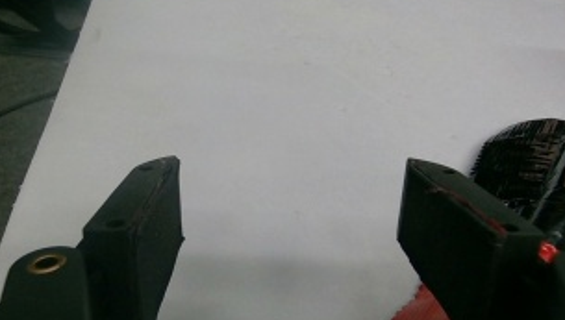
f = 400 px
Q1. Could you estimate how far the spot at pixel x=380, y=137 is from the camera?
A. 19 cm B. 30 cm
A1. A

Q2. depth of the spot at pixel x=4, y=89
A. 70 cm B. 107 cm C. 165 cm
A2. B

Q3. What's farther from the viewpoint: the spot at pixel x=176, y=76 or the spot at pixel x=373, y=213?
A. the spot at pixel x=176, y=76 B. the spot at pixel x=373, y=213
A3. A

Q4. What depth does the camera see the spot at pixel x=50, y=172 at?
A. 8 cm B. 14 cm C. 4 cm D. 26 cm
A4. B

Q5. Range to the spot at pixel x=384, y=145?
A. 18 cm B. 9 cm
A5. A

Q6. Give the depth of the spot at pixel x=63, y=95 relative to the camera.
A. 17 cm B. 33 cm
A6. A

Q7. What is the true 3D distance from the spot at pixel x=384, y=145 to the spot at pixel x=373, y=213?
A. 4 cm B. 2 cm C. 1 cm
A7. A

